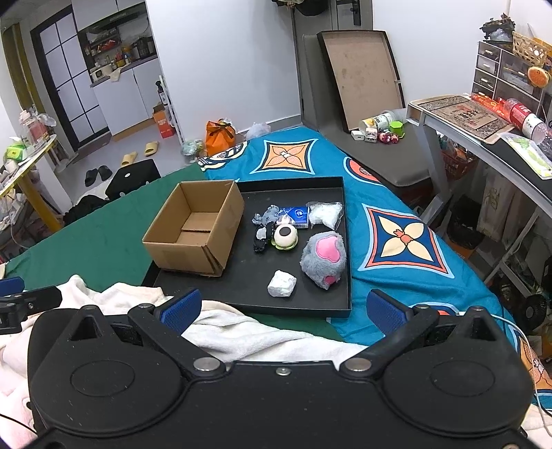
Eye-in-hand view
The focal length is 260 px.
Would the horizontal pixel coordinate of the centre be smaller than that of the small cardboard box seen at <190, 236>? no
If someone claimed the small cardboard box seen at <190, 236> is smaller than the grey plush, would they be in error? yes
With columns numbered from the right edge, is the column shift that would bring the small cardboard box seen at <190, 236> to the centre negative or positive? negative
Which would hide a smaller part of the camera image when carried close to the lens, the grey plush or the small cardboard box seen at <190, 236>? the grey plush
